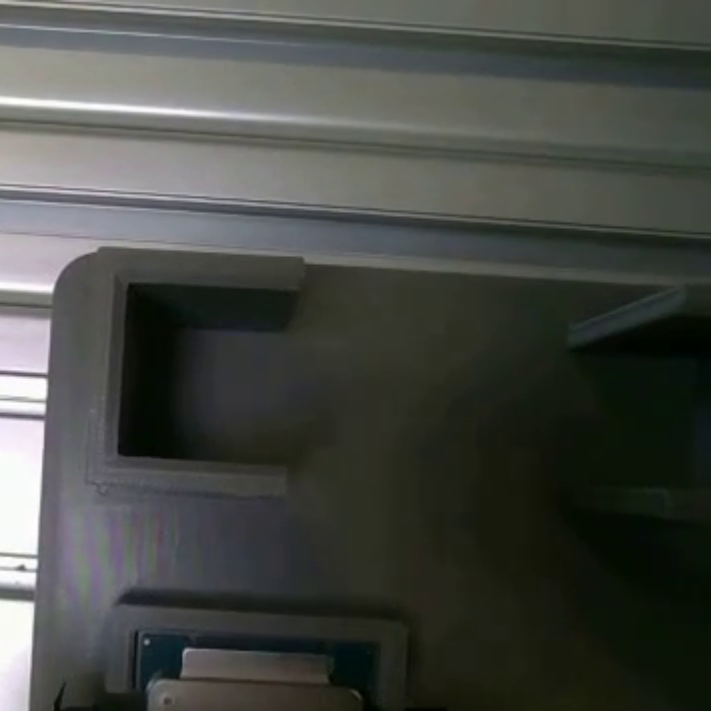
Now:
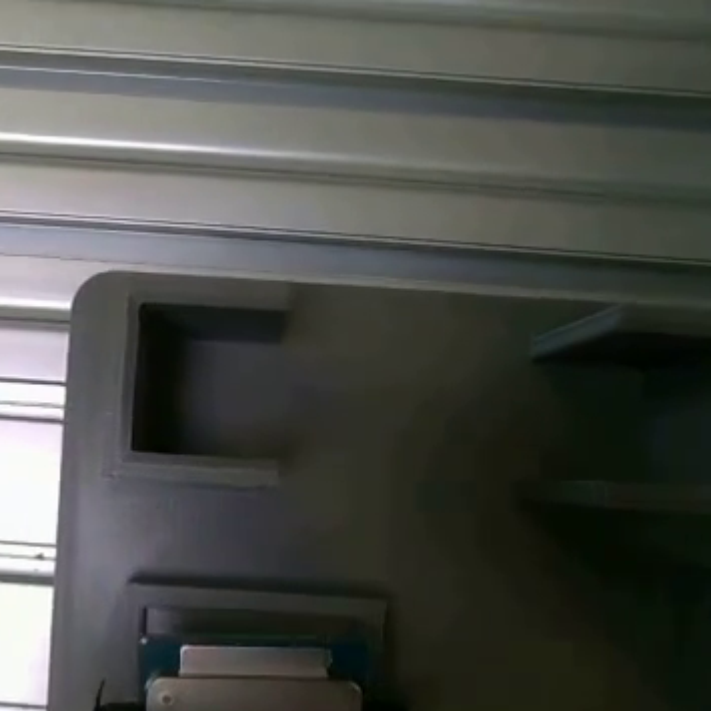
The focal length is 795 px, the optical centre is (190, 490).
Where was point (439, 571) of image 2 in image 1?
[466, 586]
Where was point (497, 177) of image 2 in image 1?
[531, 146]
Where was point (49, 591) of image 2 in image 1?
[30, 608]
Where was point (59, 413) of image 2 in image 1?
[42, 409]
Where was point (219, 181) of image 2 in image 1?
[220, 150]
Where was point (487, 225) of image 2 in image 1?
[520, 200]
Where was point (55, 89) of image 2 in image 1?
[37, 47]
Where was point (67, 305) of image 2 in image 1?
[49, 288]
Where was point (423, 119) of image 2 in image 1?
[448, 81]
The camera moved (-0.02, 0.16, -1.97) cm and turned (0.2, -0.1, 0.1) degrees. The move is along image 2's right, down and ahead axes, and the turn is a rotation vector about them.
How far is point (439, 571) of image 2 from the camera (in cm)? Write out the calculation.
In image 1: (466, 586)
Lens distortion: small
With the camera's turn undone = (466, 586) rotated by (-0.2, 0.1, -0.1) degrees = (468, 588)
Parallax in x = 468 - 439 = 29 px
Pixels from centre = 468 - 190 = 278 px
Depth = (focal length × move right - pixels from centre × move ahead) / parallax = (795 × (-0.02) - 278 × (-1.97)) / 29 = (-15.9 - (-547.66)) / 29 = 531.76 / 29 = 18.3 cm
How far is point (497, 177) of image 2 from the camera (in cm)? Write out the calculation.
In image 1: (531, 146)
Lens distortion: small
With the camera's turn undone = (531, 146) rotated by (-0.2, 0.1, -0.1) degrees = (532, 148)
Parallax in x = 532 - 497 = 35 px
Pixels from centre = 532 - 190 = 342 px
Depth = (focal length × move right - pixels from centre × move ahead) / parallax = (795 × (-0.02) - 342 × (-1.97)) / 35 = (-15.9 - (-673.74)) / 35 = 657.84 / 35 = 18.8 cm
